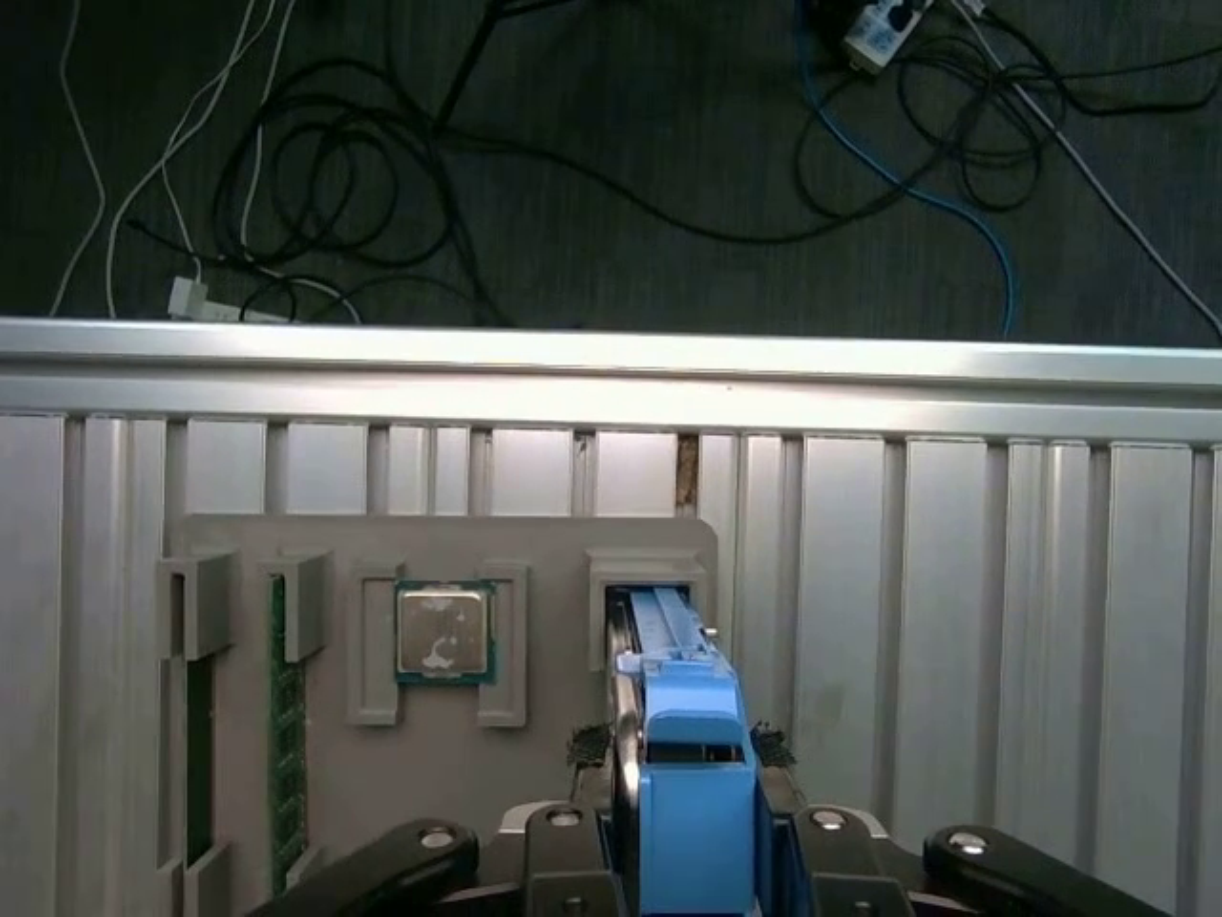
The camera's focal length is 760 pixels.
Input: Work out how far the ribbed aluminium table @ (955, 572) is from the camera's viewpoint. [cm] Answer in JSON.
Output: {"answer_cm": 29.0}
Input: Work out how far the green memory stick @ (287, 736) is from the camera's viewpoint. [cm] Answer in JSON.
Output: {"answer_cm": 26.7}
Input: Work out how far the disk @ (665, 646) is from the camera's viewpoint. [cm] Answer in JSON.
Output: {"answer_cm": 17.9}
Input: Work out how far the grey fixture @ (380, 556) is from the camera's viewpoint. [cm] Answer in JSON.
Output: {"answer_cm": 27.9}
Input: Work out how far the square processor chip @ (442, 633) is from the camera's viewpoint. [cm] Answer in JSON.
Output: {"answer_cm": 27.0}
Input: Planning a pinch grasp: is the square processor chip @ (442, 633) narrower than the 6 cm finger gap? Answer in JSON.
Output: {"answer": true}
